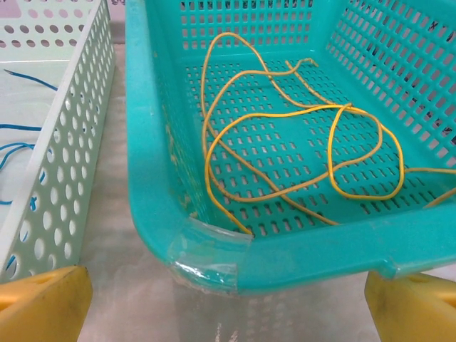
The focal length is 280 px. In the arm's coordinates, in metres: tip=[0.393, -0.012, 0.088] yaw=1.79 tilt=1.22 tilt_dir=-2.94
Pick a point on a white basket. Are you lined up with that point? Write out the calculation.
White basket: pixel (40, 235)
Where the gripper would land, going straight down: (230, 279)
Offset right in the image ≈ -0.085 m
Offset up in the image ≈ 0.028 m
Image right, in the arm's axes = (cos(yaw), sin(yaw)) = (cos(1.79), sin(1.79)) = (-0.217, 0.976)
Image up, in the arm's axes = (-sin(yaw), cos(yaw)) = (-0.976, -0.217)
Move = offset right · image right + offset up · image up = -0.085 · (-0.217, 0.976) + 0.028 · (-0.976, -0.217) = (-0.009, -0.089) m
Goal = tip + move = (0.393, -0.012) + (-0.009, -0.089) = (0.384, -0.101) m
Distance to move = √((-0.009)² + (-0.089)²) = 0.089 m
Lined up (within 0.02 m)? 0.089 ≥ 0.02, so no
